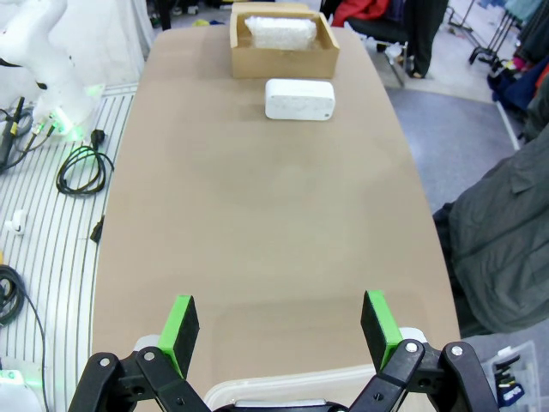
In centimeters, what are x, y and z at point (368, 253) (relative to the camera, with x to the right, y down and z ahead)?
(15.4, 6.8, 49.9)

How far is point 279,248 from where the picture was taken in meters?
0.49

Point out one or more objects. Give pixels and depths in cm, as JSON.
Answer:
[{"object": "table", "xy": [279, 330], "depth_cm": 43.4}, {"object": "box", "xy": [280, 32], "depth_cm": 67.9}]

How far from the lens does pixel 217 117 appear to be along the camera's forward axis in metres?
0.62

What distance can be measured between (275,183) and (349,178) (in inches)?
5.44

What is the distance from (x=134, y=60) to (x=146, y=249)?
1744 mm

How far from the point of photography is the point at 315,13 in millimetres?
708

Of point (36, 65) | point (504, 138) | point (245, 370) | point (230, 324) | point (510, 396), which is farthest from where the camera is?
point (504, 138)

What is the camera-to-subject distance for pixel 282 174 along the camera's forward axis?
561 millimetres

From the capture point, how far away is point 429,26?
71.28 inches

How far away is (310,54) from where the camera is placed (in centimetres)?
63.0

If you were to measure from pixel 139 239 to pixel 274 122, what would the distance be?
346 millimetres

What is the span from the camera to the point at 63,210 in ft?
2.10

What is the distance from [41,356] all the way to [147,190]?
0.44 m

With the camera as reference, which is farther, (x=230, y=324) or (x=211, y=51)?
(x=211, y=51)

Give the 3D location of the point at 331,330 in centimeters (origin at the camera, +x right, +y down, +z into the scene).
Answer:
(8.4, 17.4, 43.8)

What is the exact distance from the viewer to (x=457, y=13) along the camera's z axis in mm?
3032
